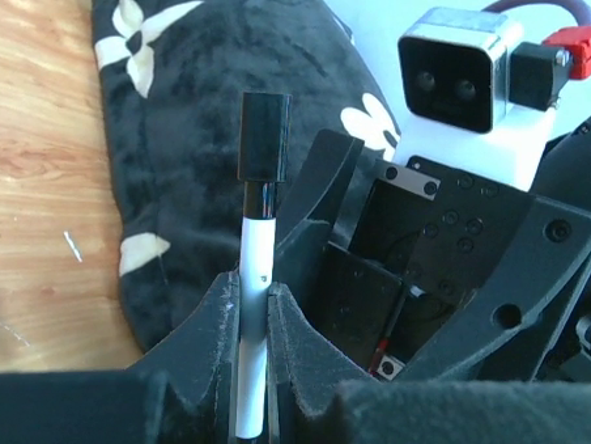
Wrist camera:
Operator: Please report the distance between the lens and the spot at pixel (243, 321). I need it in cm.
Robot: Approx. 10.8 cm.
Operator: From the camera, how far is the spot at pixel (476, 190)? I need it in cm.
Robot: Approx. 19.9 cm.
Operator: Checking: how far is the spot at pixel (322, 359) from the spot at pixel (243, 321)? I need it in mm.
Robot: Approx. 25 mm.
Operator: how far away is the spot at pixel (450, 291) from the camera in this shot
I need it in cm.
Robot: Approx. 20.0 cm.
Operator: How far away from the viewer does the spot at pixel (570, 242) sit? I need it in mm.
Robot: Approx. 165 mm.
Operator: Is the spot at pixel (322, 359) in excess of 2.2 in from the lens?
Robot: Yep.
